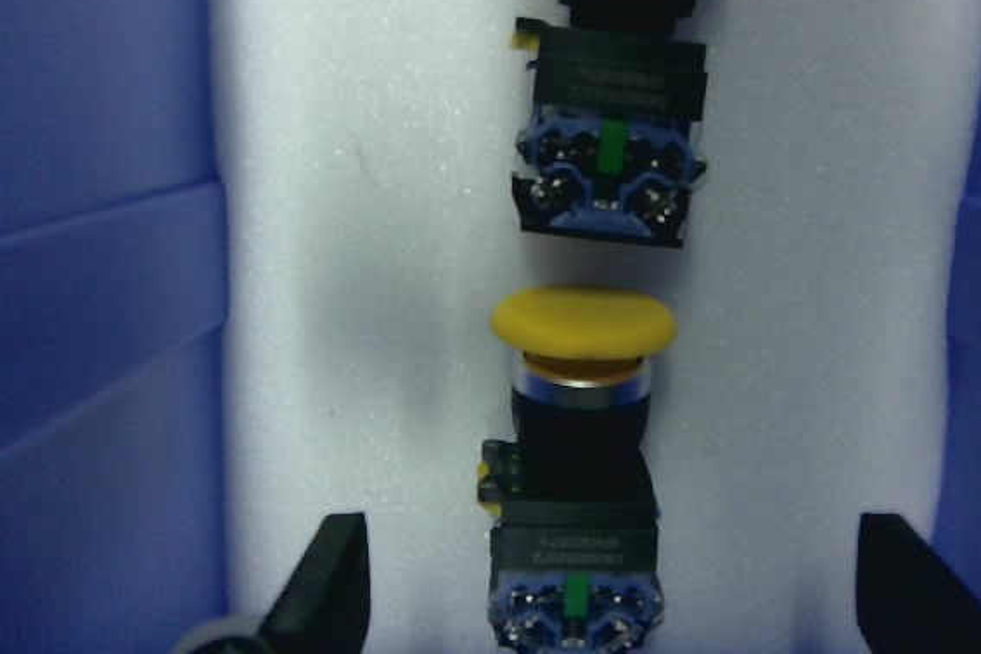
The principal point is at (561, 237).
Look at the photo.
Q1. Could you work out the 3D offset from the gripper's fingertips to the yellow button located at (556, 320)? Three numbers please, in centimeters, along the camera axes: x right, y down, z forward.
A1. (-1.3, -4.1, 0.5)

